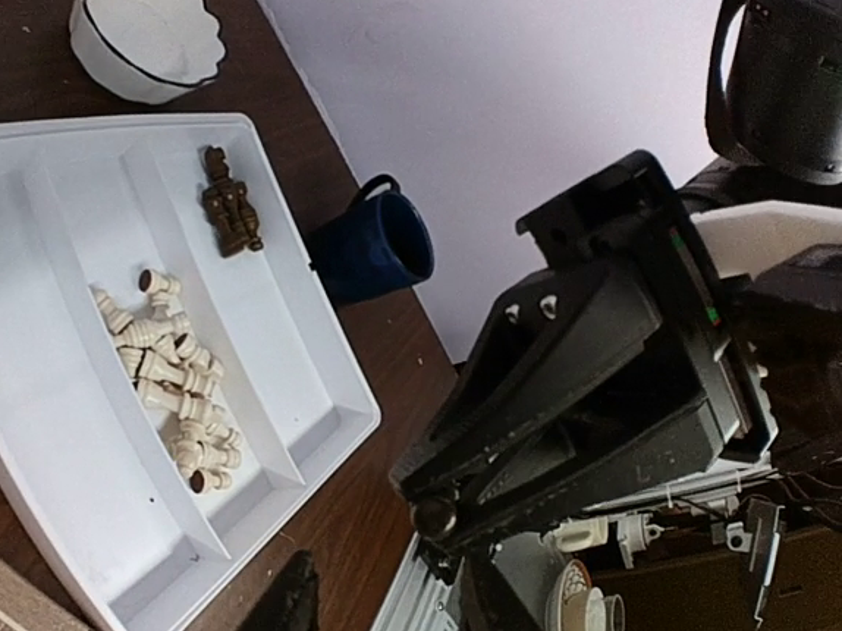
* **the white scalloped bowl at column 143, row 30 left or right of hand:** left
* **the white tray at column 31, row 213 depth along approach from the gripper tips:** 6.7 in
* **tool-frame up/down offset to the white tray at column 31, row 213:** up by 1.8 in
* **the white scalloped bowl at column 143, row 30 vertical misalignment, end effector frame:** up by 6.6 in
